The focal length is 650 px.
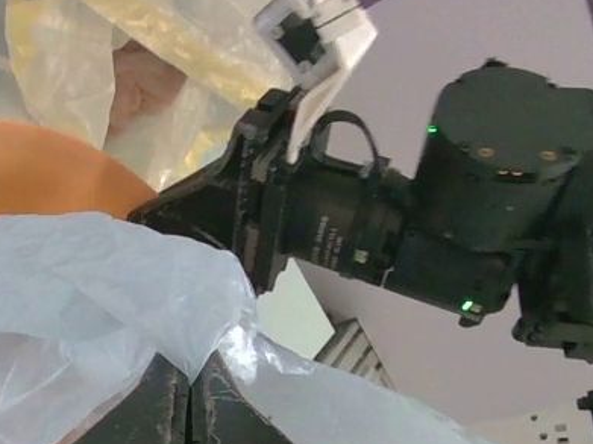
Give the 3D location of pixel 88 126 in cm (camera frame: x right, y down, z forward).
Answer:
(-16.9, -7.7, 51.7)

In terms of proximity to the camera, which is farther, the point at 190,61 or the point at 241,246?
the point at 190,61

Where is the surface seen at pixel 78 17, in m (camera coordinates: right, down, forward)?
(-0.161, -0.151, 0.473)

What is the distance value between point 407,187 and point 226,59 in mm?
269

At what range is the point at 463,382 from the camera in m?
0.95

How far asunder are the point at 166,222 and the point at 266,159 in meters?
0.09

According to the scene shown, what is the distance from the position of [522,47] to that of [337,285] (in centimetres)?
38.1

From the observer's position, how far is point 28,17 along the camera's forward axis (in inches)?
18.08

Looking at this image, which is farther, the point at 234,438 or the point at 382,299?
the point at 382,299

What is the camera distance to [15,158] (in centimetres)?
34.1

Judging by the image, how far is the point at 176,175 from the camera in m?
0.64

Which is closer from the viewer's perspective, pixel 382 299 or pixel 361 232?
pixel 361 232

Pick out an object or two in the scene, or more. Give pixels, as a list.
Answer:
- film [9,318]

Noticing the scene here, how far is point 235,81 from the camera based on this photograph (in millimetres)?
553

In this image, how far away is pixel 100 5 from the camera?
450 millimetres

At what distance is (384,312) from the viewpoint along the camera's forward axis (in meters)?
0.95

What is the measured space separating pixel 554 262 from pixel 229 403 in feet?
0.79

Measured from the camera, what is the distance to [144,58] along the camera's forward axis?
0.64 m
